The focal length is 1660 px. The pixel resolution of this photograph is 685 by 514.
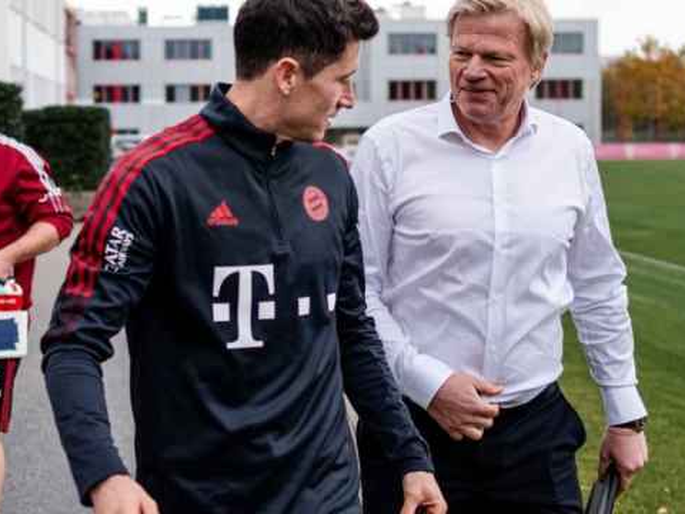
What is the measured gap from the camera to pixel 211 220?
311 centimetres

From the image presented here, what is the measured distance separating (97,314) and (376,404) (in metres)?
0.85

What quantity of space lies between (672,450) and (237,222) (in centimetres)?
597

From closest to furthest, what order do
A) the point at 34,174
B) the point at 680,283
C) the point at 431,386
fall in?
1. the point at 431,386
2. the point at 34,174
3. the point at 680,283

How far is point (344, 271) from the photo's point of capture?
3.55 metres

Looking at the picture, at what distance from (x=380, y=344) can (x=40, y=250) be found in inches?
122

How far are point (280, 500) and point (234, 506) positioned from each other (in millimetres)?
98

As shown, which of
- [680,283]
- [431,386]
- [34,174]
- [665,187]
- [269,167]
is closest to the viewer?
[269,167]

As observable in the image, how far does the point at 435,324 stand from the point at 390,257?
0.21m

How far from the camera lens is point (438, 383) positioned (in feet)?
13.3

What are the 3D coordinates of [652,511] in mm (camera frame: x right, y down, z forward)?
(1344, 1103, 7179)

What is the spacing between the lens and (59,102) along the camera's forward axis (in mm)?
68301

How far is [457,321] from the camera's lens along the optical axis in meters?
4.15

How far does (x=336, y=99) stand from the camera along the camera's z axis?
3.21 meters

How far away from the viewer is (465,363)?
4177mm

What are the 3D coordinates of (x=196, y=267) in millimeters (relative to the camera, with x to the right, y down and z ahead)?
(-274, 20, 3114)

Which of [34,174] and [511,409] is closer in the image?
[511,409]

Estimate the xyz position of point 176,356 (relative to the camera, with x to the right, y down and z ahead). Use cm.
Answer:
(-32, 19, 316)

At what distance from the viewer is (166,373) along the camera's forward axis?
10.4ft

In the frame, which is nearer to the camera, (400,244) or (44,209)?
(400,244)

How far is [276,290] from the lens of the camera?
320 cm

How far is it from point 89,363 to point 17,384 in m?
8.10

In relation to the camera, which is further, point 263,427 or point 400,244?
point 400,244
